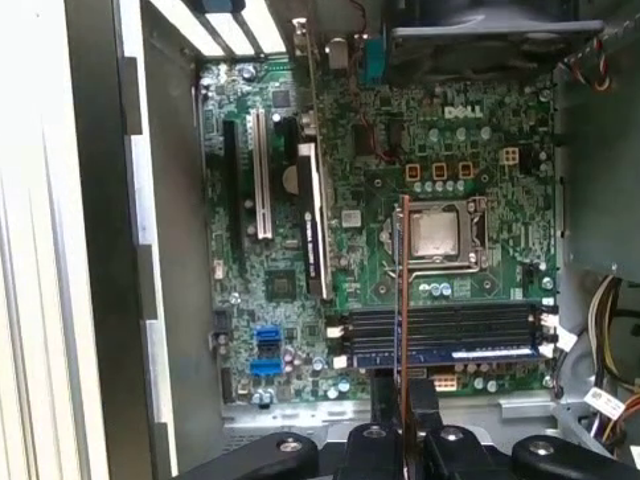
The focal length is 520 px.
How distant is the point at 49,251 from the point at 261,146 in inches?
7.04

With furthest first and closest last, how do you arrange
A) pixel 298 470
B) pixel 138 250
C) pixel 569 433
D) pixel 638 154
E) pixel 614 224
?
pixel 569 433
pixel 614 224
pixel 638 154
pixel 138 250
pixel 298 470

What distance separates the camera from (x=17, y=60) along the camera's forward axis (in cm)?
38.9

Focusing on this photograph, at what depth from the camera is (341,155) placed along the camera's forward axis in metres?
0.368

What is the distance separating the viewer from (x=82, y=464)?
410 mm

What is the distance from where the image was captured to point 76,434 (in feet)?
1.342

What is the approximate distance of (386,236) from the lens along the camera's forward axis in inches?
14.33

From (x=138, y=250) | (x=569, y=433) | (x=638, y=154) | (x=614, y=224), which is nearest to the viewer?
(x=138, y=250)

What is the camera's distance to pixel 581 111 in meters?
0.333

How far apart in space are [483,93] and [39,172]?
0.323m

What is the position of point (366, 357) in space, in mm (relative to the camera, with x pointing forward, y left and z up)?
(360, -33, -82)

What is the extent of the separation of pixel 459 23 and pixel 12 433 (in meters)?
0.428

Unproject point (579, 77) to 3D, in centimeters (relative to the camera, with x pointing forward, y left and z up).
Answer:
(31.1, -15.9, 10.0)

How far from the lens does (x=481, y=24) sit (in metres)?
0.218

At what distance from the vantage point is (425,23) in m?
0.226

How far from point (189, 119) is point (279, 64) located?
7.2cm

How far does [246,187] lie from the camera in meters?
0.368

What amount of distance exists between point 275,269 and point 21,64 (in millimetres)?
232

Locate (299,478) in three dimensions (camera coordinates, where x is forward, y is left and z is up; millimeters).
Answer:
(105, 4, -49)

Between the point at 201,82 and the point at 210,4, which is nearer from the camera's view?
the point at 210,4

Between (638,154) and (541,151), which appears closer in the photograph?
(638,154)

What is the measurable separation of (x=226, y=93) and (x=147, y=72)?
14.7cm
